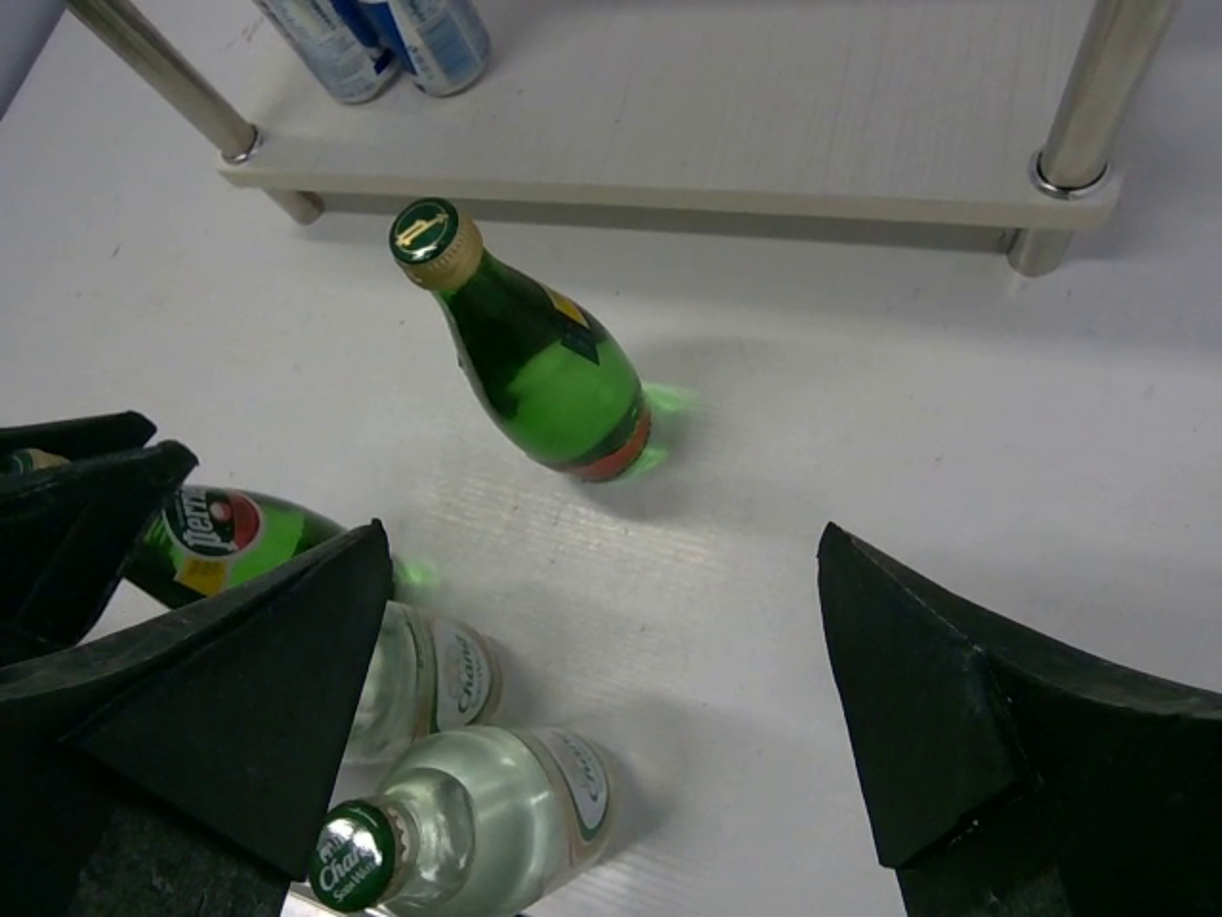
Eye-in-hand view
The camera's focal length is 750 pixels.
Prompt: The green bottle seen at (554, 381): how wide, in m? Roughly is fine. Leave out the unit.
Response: 0.05

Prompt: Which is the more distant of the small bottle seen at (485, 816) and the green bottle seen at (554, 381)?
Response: green bottle

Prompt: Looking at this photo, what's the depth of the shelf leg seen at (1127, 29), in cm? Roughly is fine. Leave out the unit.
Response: 24

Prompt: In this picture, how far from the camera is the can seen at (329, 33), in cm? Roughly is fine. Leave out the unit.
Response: 40

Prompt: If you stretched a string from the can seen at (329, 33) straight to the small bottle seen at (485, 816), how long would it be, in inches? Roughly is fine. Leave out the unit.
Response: 16

